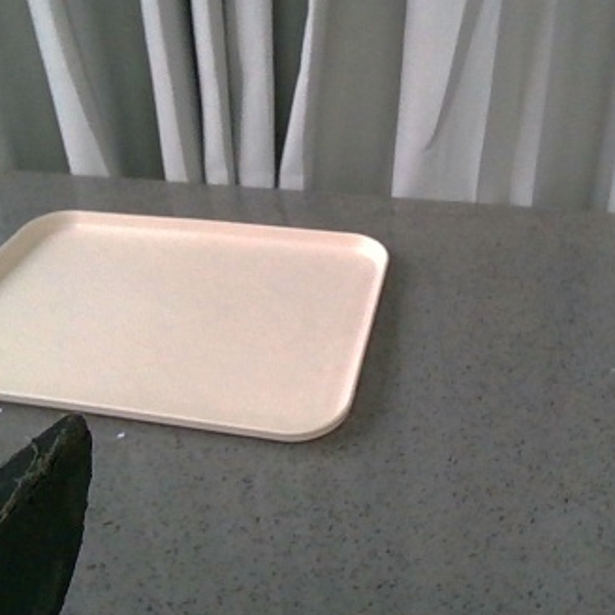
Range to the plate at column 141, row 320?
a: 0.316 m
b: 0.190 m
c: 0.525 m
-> c
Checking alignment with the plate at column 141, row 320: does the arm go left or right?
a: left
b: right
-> a
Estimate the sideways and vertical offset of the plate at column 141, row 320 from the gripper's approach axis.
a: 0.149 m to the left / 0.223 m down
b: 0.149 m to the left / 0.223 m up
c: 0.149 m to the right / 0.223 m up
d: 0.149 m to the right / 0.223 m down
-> a
